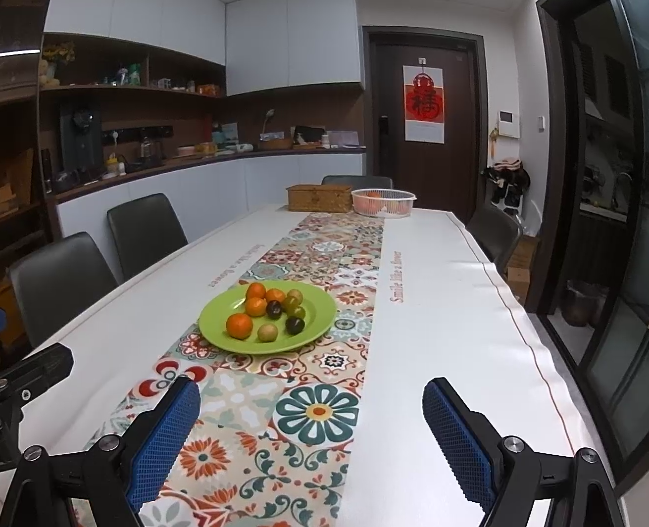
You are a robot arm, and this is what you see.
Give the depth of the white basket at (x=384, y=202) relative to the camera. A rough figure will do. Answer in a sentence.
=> The white basket at (x=384, y=202) appears at a camera distance of 110 cm.
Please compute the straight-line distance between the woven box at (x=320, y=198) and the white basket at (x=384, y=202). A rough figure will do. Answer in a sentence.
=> The woven box at (x=320, y=198) and the white basket at (x=384, y=202) sit about 26 cm from each other.
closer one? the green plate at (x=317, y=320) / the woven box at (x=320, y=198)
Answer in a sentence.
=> Of the two, the green plate at (x=317, y=320) and the woven box at (x=320, y=198), the one nearest the camera is the green plate.
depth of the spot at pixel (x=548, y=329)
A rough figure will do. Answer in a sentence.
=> From the viewpoint of this photo, the spot at pixel (x=548, y=329) is 161 cm away.
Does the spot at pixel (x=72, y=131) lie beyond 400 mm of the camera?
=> Yes.
